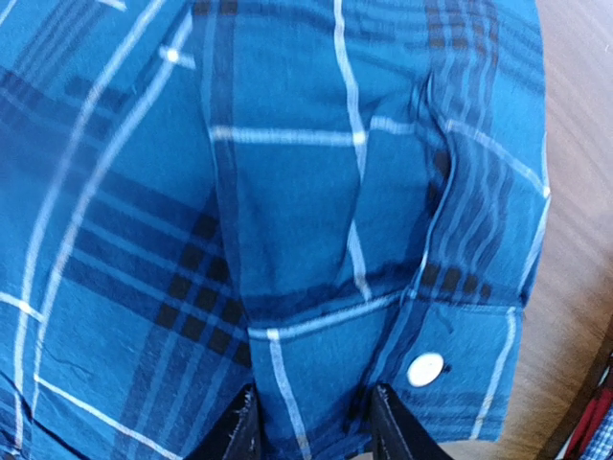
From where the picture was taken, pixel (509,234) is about 10 centimeters away.
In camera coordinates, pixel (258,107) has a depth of 9 centimeters.
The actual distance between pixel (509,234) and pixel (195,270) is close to 10 centimeters.
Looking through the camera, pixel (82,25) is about 9 centimeters away.
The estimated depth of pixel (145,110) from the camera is 9 centimeters.
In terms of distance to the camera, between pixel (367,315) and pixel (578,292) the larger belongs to pixel (578,292).
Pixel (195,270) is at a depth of 9 centimeters.
